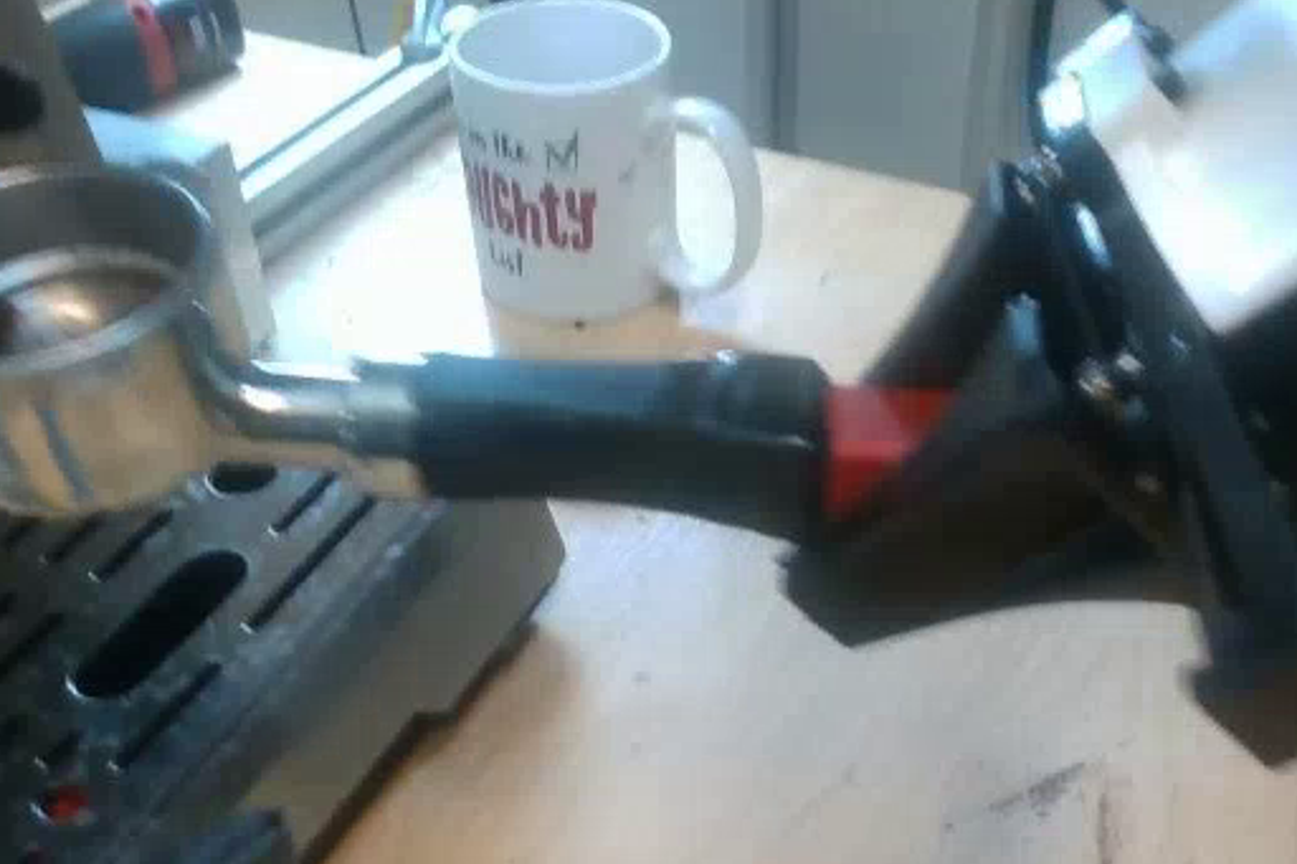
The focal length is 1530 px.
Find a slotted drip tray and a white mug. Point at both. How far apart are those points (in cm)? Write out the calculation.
Slotted drip tray: at (120, 662), depth ≈ 38.4 cm
White mug: at (571, 120), depth ≈ 53.4 cm
Offset in the image plane ≈ 20.0 cm
Depth offset = 53.4 − 38.4 = 15.0 cm
Total distance = √(offset in the image plane² + depth offset²) = √(20.0² + 15.0²) = 25.0 cm
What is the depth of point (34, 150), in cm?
41.0
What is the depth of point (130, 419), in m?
0.260
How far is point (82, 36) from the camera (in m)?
0.674
